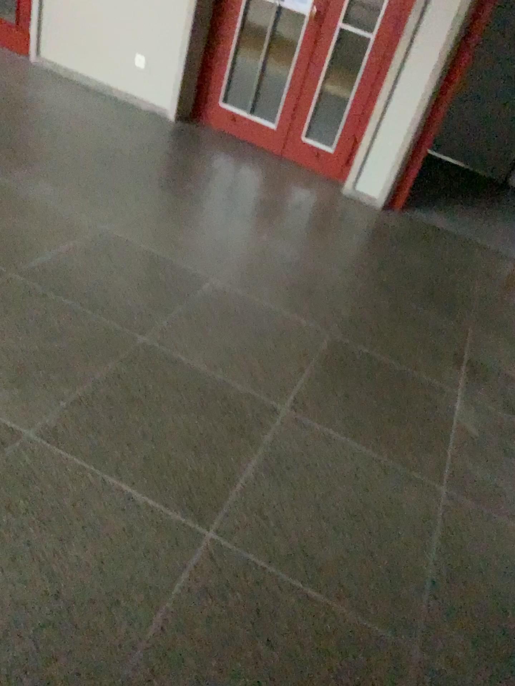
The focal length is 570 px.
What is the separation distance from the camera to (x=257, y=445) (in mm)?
2105

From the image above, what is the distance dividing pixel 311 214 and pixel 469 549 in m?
2.67

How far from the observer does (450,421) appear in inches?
100

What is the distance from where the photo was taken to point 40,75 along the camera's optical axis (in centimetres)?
497

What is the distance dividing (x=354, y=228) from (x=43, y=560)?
319 centimetres

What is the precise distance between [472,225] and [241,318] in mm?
3002

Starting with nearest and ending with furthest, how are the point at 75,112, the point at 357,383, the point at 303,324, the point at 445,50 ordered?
1. the point at 357,383
2. the point at 303,324
3. the point at 445,50
4. the point at 75,112

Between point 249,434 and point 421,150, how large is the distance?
3096 millimetres

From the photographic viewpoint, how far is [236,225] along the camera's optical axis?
3.61 m

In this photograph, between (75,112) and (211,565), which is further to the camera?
(75,112)

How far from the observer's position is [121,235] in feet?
10.1

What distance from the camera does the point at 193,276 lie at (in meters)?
2.97

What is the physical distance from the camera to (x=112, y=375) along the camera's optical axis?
220cm

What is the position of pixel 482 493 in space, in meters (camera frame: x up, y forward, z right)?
(-0.61, 2.21, 0.88)

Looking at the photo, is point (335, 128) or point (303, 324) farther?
point (335, 128)

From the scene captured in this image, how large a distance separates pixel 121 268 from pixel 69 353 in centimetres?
73

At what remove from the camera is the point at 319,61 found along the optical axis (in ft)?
14.5

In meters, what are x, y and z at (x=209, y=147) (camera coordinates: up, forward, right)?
(1.55, 4.68, -0.39)

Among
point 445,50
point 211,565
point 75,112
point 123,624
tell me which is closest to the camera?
point 123,624

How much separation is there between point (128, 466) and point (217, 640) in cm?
61

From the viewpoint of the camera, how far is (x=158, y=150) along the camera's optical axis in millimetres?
4324

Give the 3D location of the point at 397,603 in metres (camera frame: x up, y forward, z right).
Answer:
(-0.82, 1.73, 0.43)

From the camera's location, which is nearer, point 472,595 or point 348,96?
point 472,595
